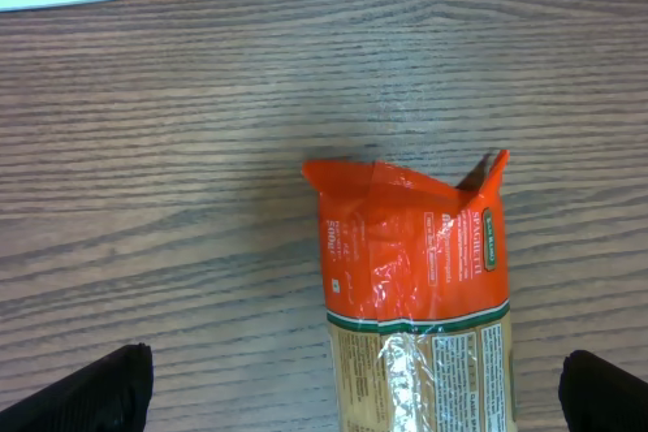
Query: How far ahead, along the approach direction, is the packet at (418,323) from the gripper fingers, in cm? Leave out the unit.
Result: 6.2
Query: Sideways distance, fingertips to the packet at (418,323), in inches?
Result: right: 0.9
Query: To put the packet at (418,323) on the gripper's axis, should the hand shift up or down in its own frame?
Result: down
